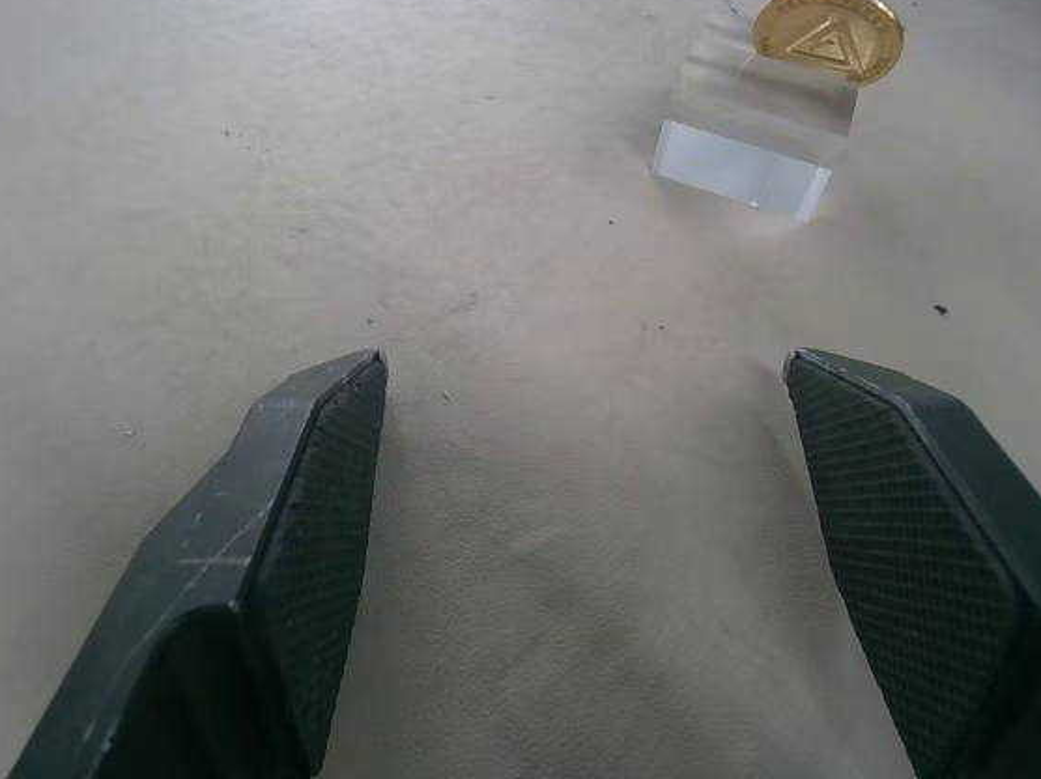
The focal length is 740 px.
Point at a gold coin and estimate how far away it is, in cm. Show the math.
Pixel: (828, 32)
Endpoints: (762, 7), (902, 50)
Span in pixels = sqrt((902 - 762)^2 + (50 - 7)^2) = 146 px
Actual span ≈ 2.4 cm
Depth = focal length * actual span / span in pixels = 740 * 2.4 / 146 = 12.2 cm
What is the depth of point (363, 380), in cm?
9.2
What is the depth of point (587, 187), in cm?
13.4
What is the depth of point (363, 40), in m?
0.155
